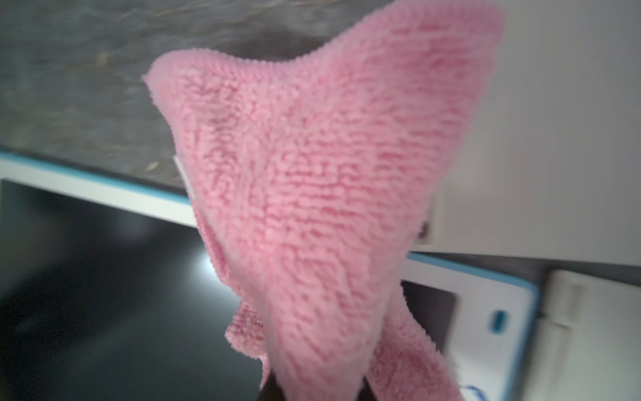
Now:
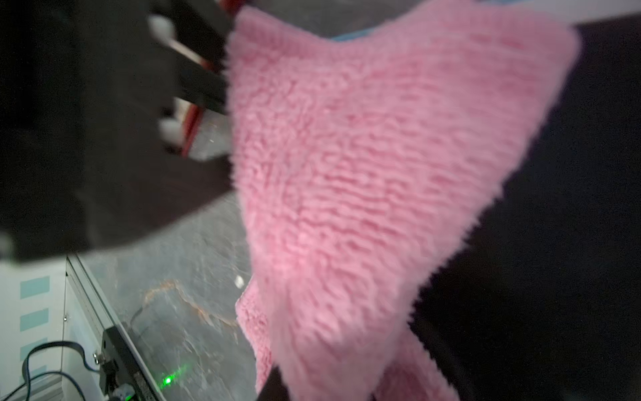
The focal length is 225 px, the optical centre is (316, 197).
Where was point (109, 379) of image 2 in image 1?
out of view
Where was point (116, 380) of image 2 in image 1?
out of view
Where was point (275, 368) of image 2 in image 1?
on the gripper
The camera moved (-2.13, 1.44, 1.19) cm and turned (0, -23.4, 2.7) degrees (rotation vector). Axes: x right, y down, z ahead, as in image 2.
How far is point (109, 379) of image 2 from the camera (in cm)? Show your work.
In image 1: out of view, so can't triangulate
Depth ≈ 28.0 cm
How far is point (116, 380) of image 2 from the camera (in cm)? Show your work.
In image 1: out of view, so can't triangulate
Depth ≈ 28.0 cm
